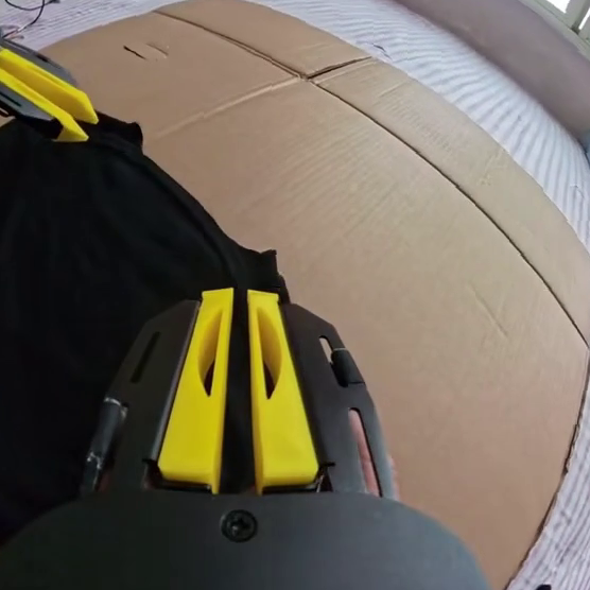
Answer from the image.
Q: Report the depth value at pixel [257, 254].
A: Maybe 32.9 centimeters.
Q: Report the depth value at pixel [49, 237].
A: Maybe 27.1 centimeters.
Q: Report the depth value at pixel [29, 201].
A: Maybe 27.6 centimeters.
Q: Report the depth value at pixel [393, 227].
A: Maybe 42.8 centimeters.
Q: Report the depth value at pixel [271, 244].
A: Maybe 36.0 centimeters.
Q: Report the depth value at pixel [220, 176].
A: Maybe 38.7 centimeters.
